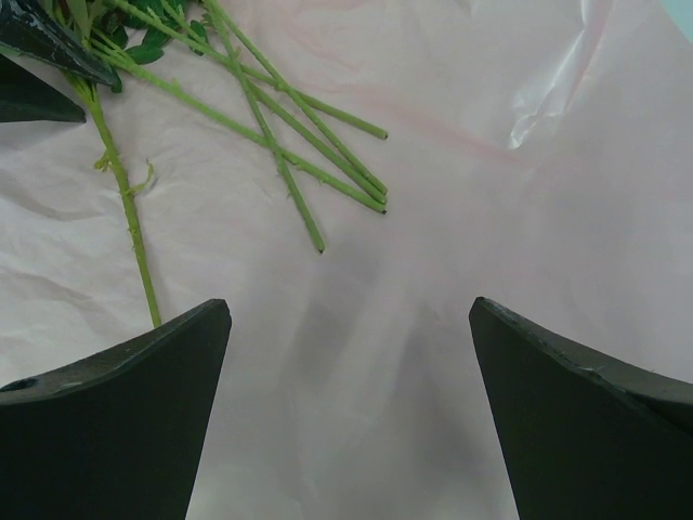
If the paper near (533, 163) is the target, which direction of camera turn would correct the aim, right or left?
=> Right
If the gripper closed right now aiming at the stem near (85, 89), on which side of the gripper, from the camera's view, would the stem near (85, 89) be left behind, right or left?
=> Left
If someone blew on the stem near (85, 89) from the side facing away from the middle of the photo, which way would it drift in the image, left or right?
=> Right
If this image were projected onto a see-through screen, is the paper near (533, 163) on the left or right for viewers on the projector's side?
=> Right
